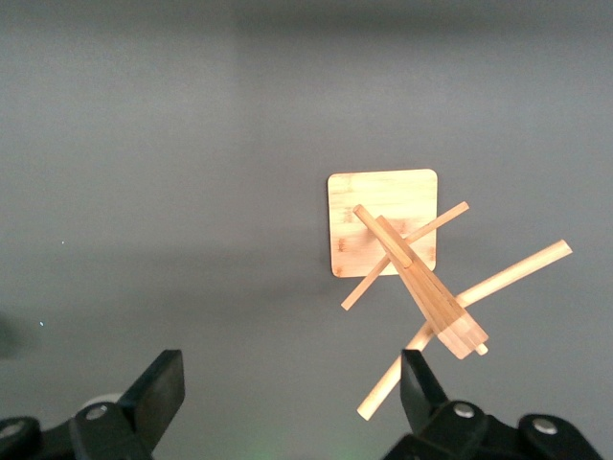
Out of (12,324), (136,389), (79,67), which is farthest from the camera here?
(12,324)

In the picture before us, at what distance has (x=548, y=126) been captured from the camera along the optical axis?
0.54 metres

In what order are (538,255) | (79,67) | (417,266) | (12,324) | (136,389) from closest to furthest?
1. (136,389)
2. (538,255)
3. (417,266)
4. (79,67)
5. (12,324)

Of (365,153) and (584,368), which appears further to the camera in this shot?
(584,368)

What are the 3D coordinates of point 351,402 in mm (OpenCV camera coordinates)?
(73, 297, 643)

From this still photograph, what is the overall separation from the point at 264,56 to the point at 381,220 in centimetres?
29.1

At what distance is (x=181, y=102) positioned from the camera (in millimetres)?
539

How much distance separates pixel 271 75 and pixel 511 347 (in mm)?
583

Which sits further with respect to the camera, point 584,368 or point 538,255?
point 584,368

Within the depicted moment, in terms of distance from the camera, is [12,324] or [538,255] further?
[12,324]

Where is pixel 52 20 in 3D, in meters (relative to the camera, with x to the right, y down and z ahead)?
(-0.362, -0.297, 0.517)

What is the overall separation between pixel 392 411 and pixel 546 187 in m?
0.45

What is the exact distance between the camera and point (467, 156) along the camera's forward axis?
21.72 inches

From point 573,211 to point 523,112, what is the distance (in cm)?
17.4

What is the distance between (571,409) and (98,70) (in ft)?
3.10

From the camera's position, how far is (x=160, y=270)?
594 mm

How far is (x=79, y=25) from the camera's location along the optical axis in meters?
0.52

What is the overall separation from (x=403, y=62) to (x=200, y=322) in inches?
20.04

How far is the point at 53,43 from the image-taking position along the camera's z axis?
524 mm

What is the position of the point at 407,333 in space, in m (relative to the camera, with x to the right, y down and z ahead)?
(0.163, 0.170, 0.615)

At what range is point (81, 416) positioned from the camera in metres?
0.10

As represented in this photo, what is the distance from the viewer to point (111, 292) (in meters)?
0.60

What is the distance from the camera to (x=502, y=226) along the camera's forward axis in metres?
0.57
